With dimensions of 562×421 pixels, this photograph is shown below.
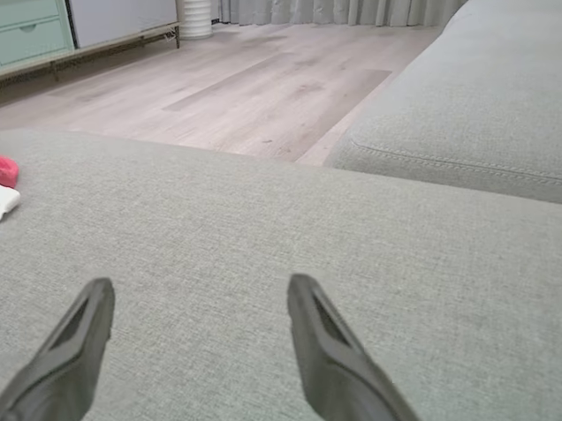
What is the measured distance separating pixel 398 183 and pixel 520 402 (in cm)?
21.9

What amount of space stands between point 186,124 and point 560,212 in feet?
4.835

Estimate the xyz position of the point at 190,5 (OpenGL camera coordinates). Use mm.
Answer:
(-638, 1431, -3128)

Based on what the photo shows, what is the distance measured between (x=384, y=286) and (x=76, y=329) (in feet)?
0.597

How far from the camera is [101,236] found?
27.9 cm

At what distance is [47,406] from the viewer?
68 mm

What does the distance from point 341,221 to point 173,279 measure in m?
0.122

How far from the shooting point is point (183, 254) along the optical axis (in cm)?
26.1

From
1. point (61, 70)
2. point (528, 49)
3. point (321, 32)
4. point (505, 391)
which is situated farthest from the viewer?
point (321, 32)

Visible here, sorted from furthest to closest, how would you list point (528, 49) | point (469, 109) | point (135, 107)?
point (135, 107) > point (528, 49) > point (469, 109)

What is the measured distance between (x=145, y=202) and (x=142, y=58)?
8.776 ft

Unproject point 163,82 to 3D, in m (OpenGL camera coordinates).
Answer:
(-0.596, 0.649, -2.206)

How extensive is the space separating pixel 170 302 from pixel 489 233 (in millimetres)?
205

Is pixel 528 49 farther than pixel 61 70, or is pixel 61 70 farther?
pixel 61 70

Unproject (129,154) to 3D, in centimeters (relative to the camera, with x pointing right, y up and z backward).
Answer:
(-15.2, 5.8, -42.8)

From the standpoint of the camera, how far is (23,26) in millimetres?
1905

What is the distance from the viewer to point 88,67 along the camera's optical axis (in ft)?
8.403

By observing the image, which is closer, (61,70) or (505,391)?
(505,391)

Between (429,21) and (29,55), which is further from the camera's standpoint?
(429,21)

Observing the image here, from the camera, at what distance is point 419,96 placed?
66.9 cm

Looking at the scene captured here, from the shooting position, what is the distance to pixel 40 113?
71.65 inches

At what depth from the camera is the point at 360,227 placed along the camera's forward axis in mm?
298

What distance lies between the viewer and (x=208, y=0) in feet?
10.509
